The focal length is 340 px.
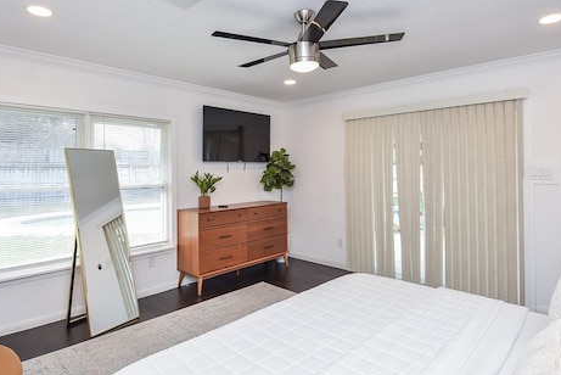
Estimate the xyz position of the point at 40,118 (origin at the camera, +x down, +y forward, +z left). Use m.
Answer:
(-0.66, 3.16, 2.29)

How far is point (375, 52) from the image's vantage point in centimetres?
309

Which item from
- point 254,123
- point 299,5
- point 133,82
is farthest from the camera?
point 254,123

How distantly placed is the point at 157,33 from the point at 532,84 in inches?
139

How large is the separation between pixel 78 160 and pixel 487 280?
4.29 m

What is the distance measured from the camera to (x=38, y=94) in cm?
307

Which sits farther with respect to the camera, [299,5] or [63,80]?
[63,80]

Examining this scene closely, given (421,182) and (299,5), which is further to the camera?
(421,182)

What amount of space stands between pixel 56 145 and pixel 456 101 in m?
4.21

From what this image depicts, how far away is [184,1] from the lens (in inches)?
81.8

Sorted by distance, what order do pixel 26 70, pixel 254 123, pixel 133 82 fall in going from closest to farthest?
pixel 26 70, pixel 133 82, pixel 254 123

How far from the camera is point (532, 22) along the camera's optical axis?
2.50 meters

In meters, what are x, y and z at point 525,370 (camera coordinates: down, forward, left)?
(0.51, 1.02, -0.69)

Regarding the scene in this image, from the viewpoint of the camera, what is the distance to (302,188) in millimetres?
5448

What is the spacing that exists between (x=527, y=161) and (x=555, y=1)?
5.52 ft

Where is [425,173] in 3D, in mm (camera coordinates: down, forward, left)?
(-179, 4055, -1709)

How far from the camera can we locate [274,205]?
4878mm

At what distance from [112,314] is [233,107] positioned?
9.67ft

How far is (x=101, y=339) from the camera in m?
2.90

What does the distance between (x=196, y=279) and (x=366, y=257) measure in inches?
87.5

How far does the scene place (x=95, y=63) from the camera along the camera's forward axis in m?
3.36

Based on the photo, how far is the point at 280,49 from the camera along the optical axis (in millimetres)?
3009

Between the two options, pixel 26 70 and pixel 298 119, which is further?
pixel 298 119
